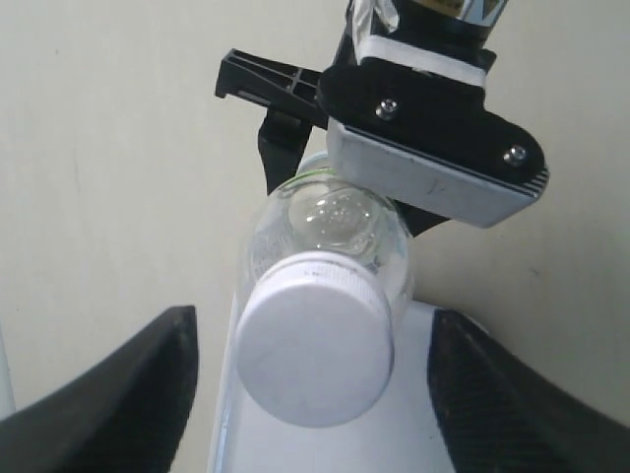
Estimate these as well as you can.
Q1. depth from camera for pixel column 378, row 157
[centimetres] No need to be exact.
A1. about 15 centimetres

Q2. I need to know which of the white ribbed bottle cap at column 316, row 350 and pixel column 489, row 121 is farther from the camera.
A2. pixel column 489, row 121

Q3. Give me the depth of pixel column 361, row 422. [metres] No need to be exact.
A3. about 0.34 metres

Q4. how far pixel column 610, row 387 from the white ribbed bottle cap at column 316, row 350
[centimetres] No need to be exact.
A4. about 26 centimetres

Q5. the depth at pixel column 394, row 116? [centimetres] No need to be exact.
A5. about 15 centimetres

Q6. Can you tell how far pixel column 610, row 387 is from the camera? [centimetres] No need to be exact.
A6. about 29 centimetres

